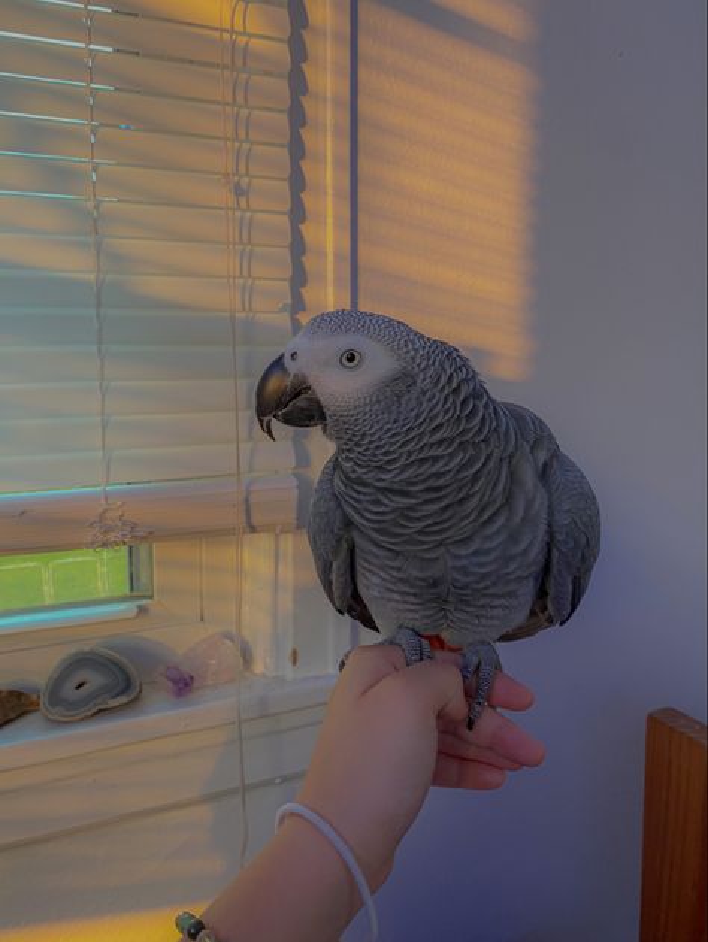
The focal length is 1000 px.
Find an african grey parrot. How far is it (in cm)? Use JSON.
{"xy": [432, 491], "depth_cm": 49.8}
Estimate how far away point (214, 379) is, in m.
0.60
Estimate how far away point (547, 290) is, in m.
0.70
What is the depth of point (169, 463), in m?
0.59
